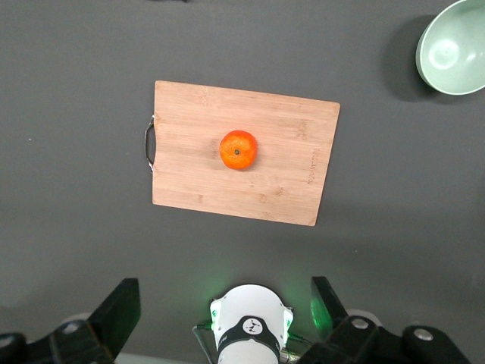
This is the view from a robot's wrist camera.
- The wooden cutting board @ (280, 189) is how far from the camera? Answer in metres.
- 0.564 metres
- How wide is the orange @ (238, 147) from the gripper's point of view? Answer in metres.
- 0.063 metres
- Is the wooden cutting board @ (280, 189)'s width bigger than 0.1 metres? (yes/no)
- Yes
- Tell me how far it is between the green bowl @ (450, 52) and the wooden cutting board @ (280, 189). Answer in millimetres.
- 362 millimetres
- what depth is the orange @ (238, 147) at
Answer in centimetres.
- 48.9 centimetres
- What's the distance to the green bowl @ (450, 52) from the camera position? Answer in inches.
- 18.9 inches
